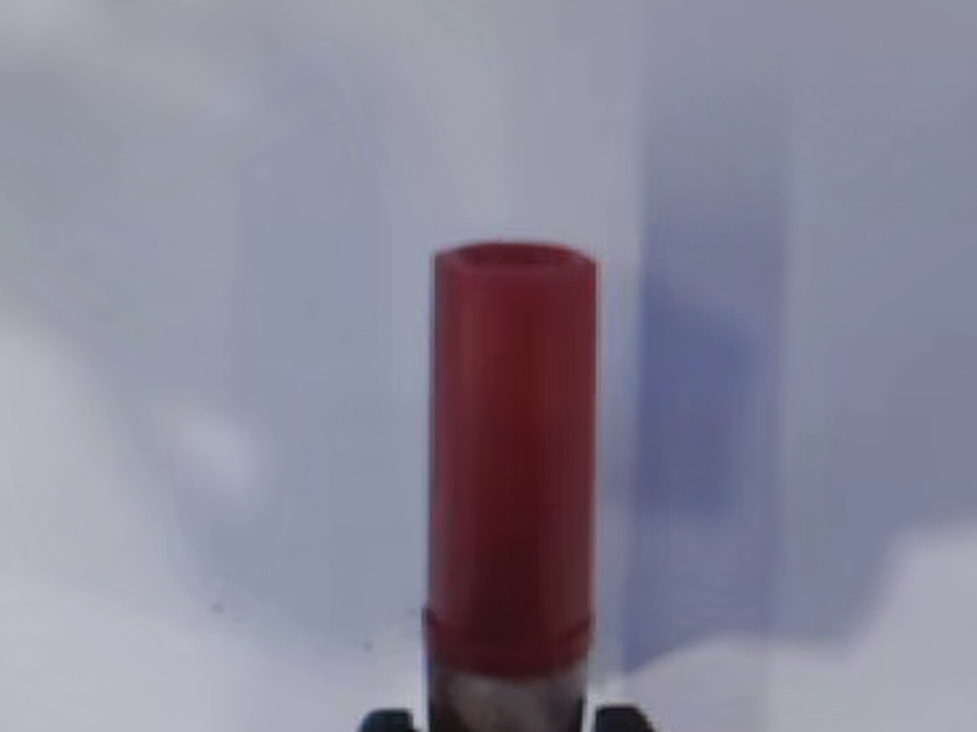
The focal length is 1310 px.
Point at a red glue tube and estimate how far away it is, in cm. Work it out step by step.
Pixel: (516, 301)
Edges: (431, 703), (584, 706)
Apparent span = √((584 - 431)² + (706 - 703)²) = 153 px
True span ≈ 1.2 cm
Distance from the camera = focal length · true span / apparent span = 1310 · 1.2 / 153 = 10.3 cm
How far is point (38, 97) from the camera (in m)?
0.131
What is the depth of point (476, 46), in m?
0.119
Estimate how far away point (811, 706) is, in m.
0.141
